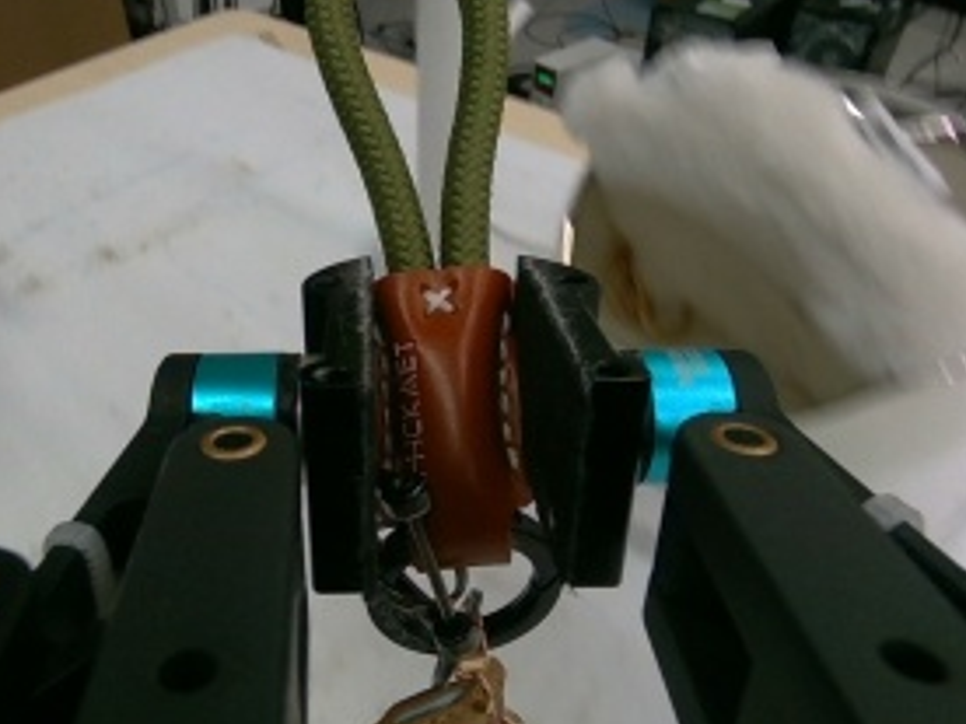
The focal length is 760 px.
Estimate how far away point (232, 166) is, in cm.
44.1
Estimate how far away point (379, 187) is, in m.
0.106
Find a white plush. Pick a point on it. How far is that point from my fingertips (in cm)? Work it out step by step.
Where the fingertips would meet: at (444, 410), depth ≈ 11.2 cm
White plush: at (785, 253), depth ≈ 17.9 cm
Forward = object depth - fingertip depth = 17.9 - 11.2 = 6.7 cm
Right of the fingertips ≈ 8.6 cm
Down from the fingertips ≈ -3.3 cm
Total distance = √(forward² + right² + down²) = √(6.7² + 8.6² + (-3.3)²) = 11.4 cm
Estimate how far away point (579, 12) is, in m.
2.368
